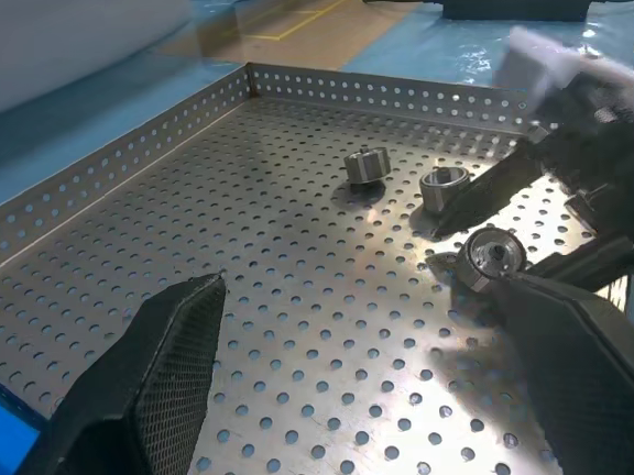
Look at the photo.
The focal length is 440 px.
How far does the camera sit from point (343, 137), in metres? 0.434m
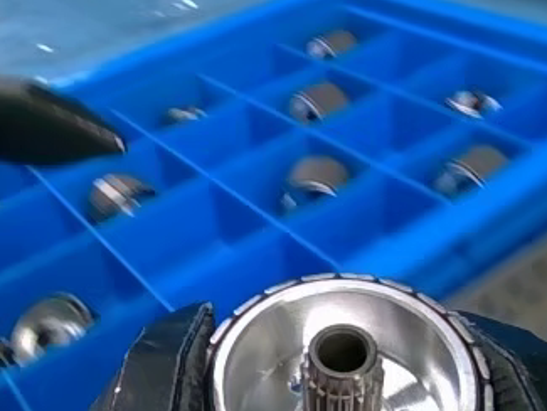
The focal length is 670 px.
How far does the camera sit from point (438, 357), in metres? 0.085m
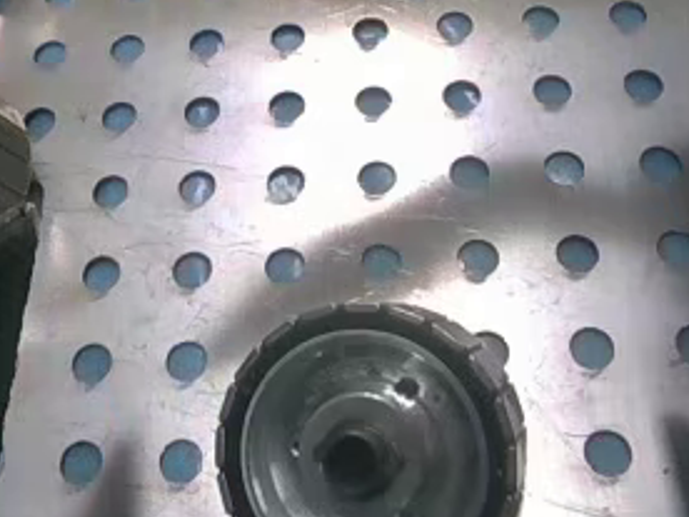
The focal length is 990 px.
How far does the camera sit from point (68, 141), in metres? 0.172m
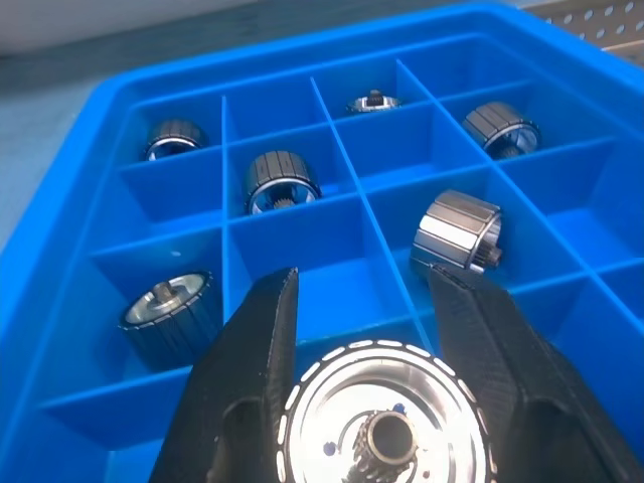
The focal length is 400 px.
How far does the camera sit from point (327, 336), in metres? 0.106m
